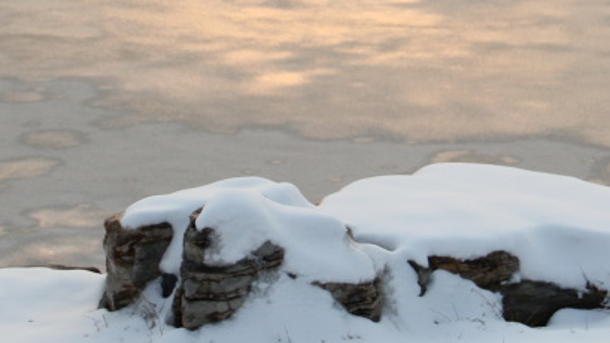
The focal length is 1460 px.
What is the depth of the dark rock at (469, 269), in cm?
555.9
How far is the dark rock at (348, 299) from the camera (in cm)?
537.9
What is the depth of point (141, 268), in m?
5.574
